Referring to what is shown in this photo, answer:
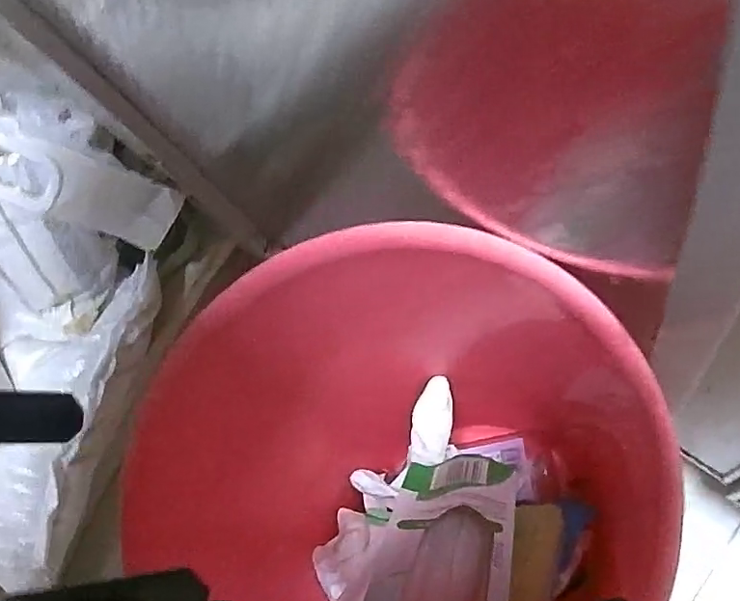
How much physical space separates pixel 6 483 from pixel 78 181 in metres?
0.213

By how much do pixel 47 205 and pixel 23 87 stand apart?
0.279ft

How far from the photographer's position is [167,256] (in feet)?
1.412

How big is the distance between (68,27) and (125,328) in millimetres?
240

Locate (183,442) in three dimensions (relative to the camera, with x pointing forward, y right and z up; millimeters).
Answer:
(227, -77, -55)

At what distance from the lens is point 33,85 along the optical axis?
0.925 feet

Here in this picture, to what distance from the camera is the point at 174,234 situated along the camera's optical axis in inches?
16.57

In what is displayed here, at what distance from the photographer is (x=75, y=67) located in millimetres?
249

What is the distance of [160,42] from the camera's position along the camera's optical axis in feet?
0.672

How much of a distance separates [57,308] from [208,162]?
17.2 centimetres

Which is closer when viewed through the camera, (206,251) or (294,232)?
(294,232)

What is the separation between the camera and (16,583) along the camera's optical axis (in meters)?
0.338

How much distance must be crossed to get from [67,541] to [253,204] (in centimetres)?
26.7

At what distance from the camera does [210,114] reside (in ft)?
0.822

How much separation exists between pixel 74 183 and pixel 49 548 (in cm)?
25.0

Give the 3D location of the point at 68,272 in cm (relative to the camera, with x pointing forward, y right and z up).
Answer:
(37.6, -21.1, 3.1)

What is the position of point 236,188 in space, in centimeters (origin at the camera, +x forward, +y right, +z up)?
(33.8, -7.8, 6.9)

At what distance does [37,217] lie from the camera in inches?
13.54

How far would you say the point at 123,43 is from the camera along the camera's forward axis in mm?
216
